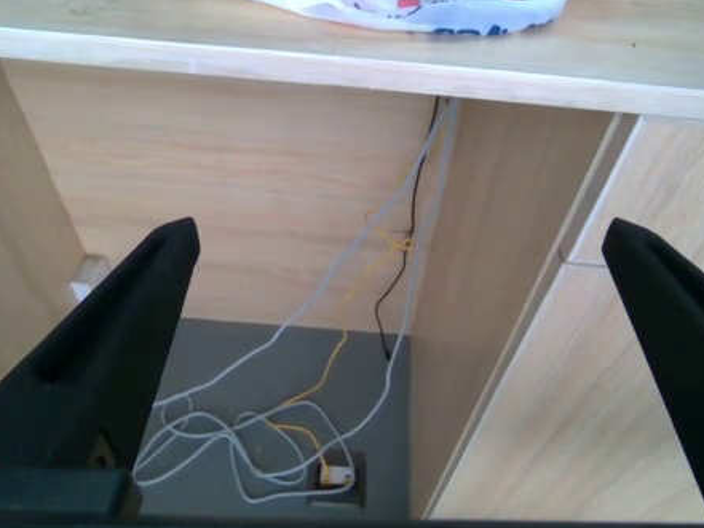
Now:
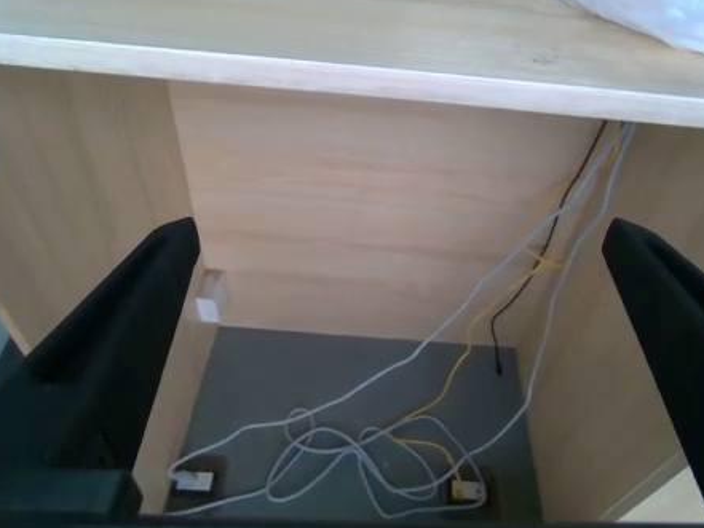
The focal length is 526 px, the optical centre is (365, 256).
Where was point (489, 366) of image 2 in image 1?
[376, 352]
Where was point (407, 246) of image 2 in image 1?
[276, 230]
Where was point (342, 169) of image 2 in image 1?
[193, 151]
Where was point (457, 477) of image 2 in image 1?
[323, 462]
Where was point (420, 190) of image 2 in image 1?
[275, 172]
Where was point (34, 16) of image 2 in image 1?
out of view
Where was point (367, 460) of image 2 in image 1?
[238, 444]
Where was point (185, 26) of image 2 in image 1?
out of view
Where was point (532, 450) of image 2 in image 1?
[407, 437]
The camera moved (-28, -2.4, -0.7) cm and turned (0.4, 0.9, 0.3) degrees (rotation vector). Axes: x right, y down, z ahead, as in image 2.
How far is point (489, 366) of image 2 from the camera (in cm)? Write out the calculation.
Match in image 1: (376, 352)
Lens distortion: small
With the camera's turn undone = (376, 352) rotated by (-0.4, -0.9, -0.3) degrees = (368, 356)
Parallax in x = 368 − 489 = -121 px
Pixels from centre = 368 − 365 = 3 px
Depth = (focal length × move right − pixels from centre × move ahead) / parallax = (526 × (-28) − 3 × (-0.7)) / (-121) = (-14728 − (-2.1)) / (-121) = -14725.9 / (-121) = 121.7 cm
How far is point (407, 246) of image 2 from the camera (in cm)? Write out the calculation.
Match in image 1: (276, 230)
Lens distortion: small
With the camera's turn undone = (276, 230) rotated by (-0.4, -0.9, -0.3) degrees = (267, 234)
Parallax in x = 267 − 407 = -140 px
Pixels from centre = 267 − 365 = -98 px
Depth = (focal length × move right − pixels from centre × move ahead) / parallax = (526 × (-28) − (-98) × (-0.7)) / (-140) = (-14728 − 68.6) / (-140) = -14796.6 / (-140) = 105.7 cm
